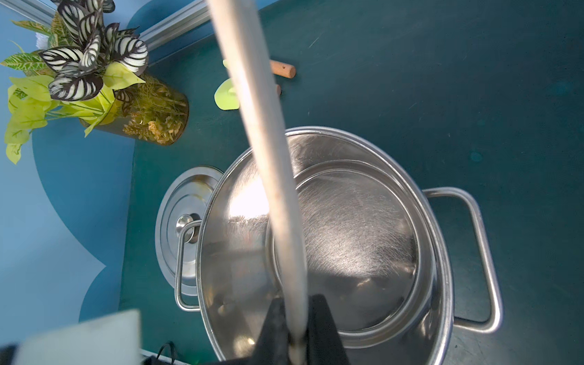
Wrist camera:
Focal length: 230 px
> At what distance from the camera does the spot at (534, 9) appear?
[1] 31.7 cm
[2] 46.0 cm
1
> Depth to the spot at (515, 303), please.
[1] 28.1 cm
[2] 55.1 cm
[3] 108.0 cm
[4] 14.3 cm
1
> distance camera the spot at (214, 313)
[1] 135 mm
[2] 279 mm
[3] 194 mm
2
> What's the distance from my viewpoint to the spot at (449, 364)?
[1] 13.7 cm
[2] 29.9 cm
2
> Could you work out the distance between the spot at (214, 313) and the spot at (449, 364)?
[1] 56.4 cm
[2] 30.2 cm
2
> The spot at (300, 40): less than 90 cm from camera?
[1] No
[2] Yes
2
